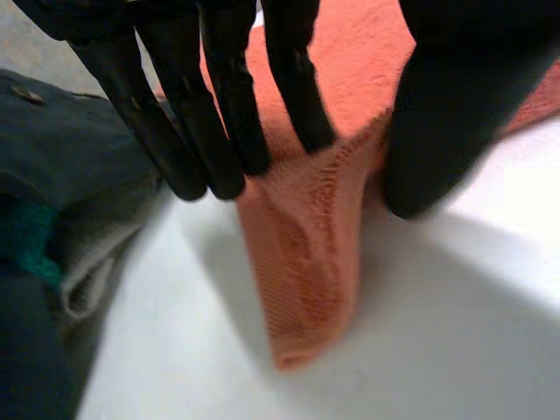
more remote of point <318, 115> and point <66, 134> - point <66, 134>
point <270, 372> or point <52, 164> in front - point <270, 372>
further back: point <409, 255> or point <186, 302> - point <186, 302>
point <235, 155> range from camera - 13.0 centimeters
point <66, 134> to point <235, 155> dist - 10.7 centimeters
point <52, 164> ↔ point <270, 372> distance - 13.6 centimeters
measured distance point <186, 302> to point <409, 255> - 10.4 centimeters
